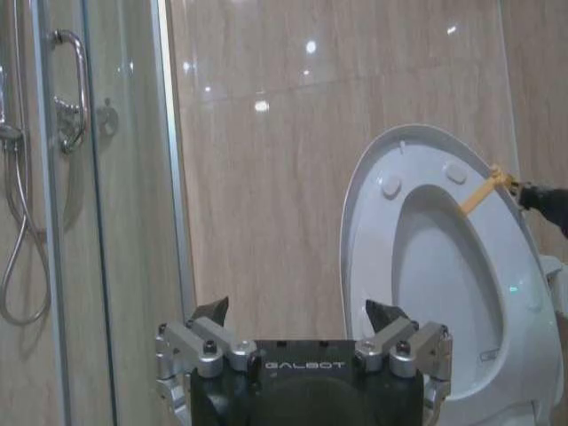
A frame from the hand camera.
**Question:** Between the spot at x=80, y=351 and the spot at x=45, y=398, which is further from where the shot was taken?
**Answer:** the spot at x=45, y=398

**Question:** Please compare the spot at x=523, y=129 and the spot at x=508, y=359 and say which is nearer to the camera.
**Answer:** the spot at x=508, y=359

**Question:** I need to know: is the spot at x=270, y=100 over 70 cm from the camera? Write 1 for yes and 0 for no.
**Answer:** 1

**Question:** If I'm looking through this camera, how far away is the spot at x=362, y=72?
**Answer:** 91.4 cm

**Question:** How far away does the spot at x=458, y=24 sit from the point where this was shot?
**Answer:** 91.9 cm

